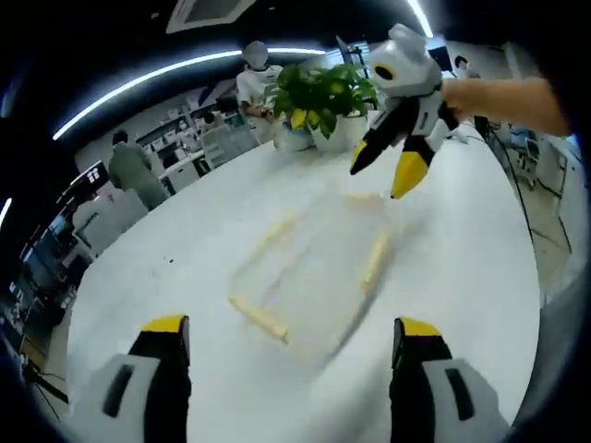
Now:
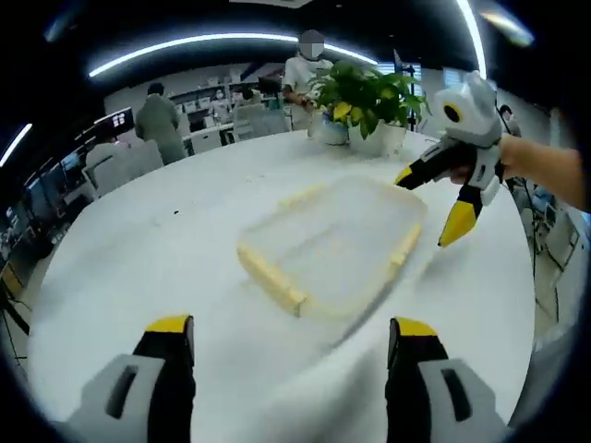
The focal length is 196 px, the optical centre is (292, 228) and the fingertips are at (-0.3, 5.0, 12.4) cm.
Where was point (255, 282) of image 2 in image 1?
[249, 322]
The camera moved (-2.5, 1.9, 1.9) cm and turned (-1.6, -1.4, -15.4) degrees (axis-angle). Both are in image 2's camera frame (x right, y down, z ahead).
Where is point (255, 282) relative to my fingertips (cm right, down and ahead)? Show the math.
In image 1: (249, 322)
Lens distortion: too large to triangulate
Depth ≈ 19.6 cm
Right of the camera ≈ -3.9 cm
Down from the camera ≈ 5.7 cm
Offset = (right, down, depth) - fingertips = (-3.9, 5.7, 19.6) - (-0.3, 5.0, 12.4) = (-3.6, 0.7, 7.2) cm
Between the fingers? no
